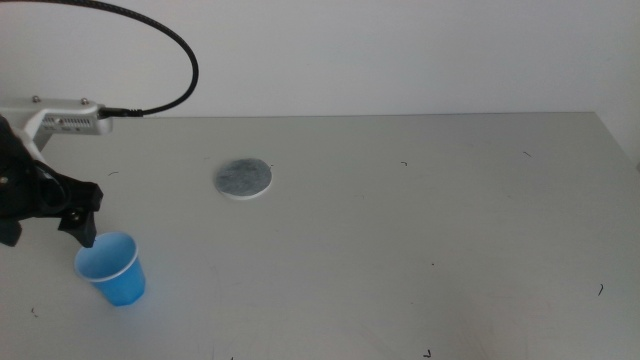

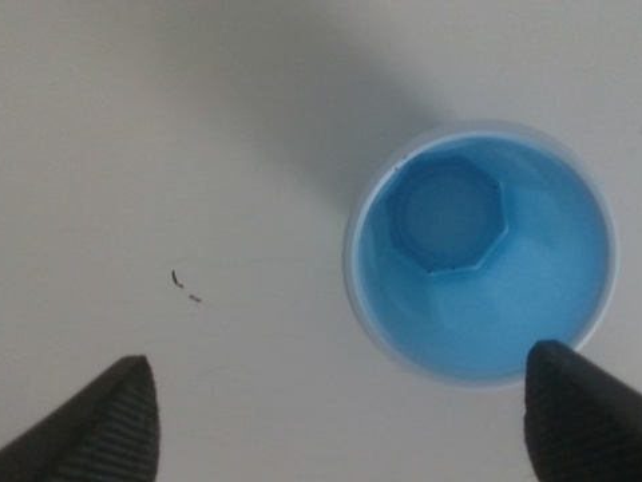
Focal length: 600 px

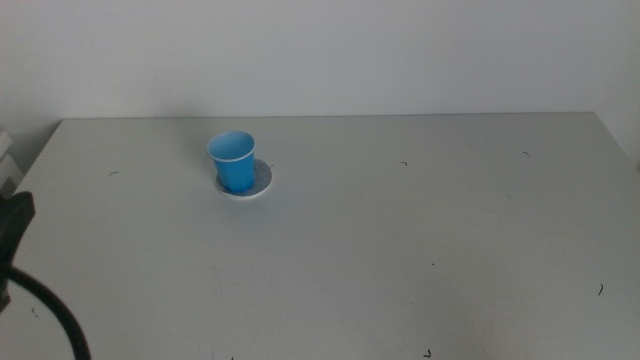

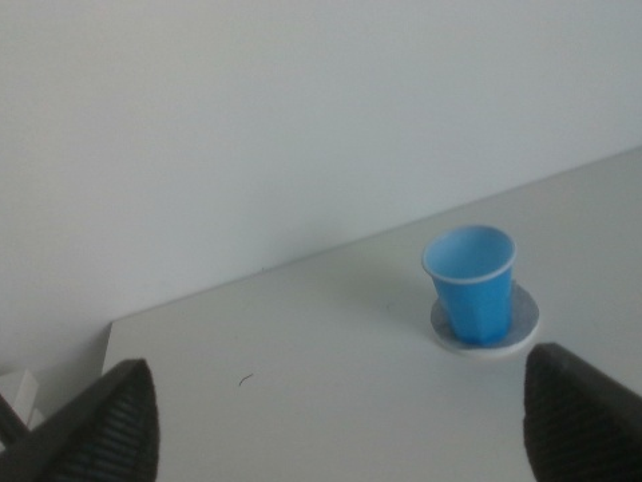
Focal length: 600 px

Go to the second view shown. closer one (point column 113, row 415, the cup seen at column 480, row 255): point column 113, row 415
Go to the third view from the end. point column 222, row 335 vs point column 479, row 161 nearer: point column 479, row 161
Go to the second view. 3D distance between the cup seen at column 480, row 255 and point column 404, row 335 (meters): 0.072
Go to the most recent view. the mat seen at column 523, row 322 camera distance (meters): 0.499
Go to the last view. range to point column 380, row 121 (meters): 0.615
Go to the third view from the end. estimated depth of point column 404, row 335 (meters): 0.170
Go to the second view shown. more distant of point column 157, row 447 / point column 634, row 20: point column 634, row 20
